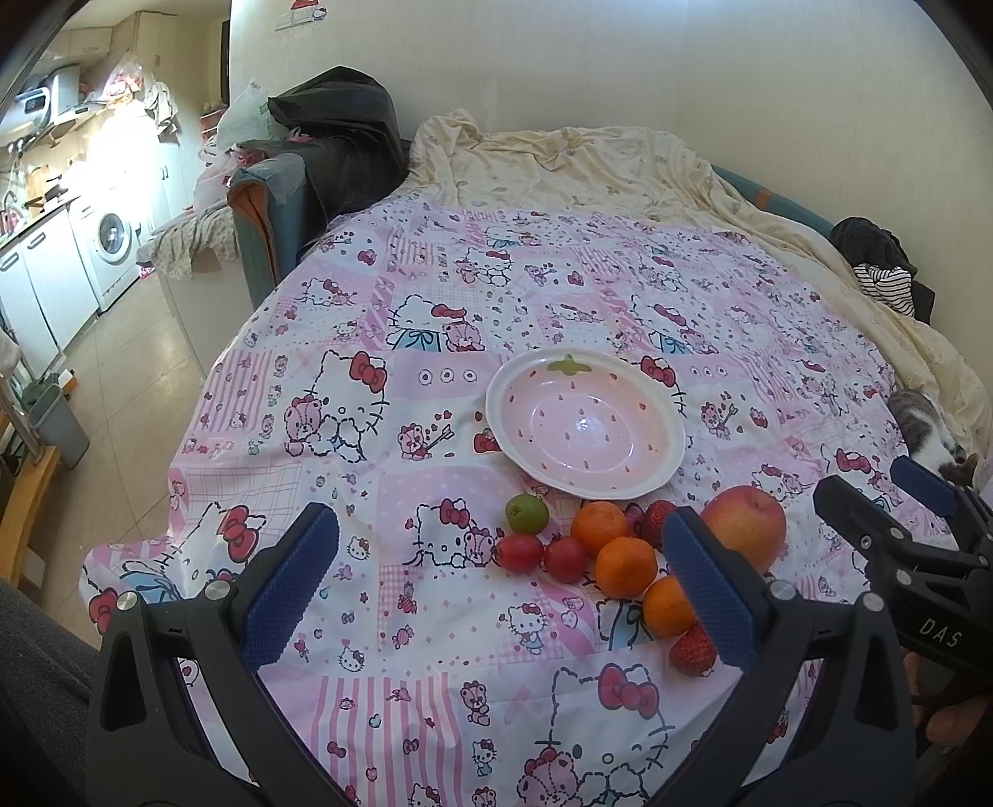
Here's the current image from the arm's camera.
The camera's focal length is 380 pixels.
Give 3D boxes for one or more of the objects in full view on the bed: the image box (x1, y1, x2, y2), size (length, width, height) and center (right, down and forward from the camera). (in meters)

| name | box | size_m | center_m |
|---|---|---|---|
| orange fruit | [595, 536, 658, 598] | [0.042, 0.038, 0.028] | [0.086, 0.114, 0.235] |

